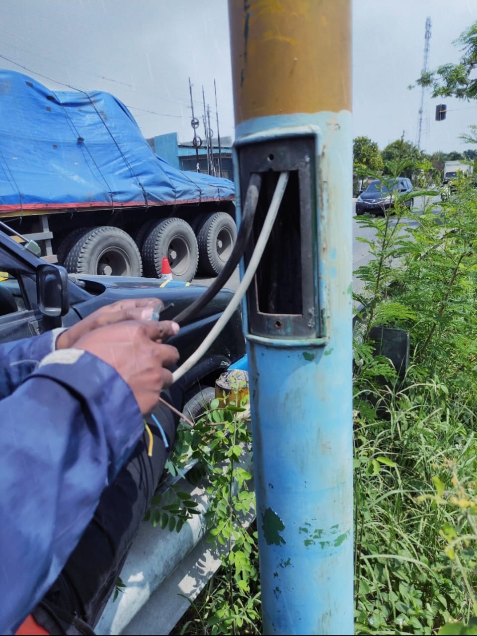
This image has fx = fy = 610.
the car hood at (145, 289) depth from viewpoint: 382.3 centimeters
